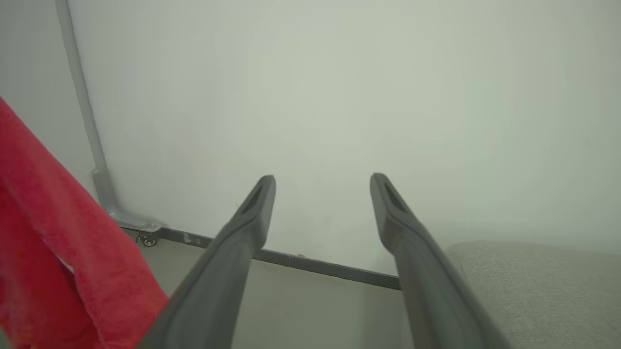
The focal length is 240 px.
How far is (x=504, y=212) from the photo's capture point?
1.792 feet

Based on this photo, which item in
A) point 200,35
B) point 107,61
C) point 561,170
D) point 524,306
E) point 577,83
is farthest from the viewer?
point 107,61

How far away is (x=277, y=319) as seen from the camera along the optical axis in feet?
2.057

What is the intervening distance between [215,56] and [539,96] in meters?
0.679

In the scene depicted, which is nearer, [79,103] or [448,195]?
[448,195]

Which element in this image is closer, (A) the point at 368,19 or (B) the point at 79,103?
(A) the point at 368,19

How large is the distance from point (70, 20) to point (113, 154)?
38.1cm

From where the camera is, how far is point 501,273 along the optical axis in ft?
1.050

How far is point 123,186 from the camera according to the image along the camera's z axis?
816 millimetres

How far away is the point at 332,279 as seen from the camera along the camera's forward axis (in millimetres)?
759

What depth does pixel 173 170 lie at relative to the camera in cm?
73.8

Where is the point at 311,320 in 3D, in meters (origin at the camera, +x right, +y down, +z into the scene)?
(-0.001, 0.339, 0.633)

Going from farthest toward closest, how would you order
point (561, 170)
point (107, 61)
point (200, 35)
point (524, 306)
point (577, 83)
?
point (107, 61), point (200, 35), point (561, 170), point (577, 83), point (524, 306)

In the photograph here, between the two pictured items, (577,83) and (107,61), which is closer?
(577,83)

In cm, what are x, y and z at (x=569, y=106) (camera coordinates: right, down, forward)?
(47.8, -16.0, 42.9)

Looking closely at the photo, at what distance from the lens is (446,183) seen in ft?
1.811

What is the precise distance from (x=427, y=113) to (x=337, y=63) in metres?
0.214

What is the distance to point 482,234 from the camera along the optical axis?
0.584 metres

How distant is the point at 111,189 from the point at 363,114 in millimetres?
875

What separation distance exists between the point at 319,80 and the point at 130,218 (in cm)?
79.0

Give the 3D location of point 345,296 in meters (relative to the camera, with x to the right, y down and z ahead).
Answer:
(0.099, 0.307, 0.710)

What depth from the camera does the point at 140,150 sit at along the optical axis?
736mm

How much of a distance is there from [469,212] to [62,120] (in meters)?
1.124
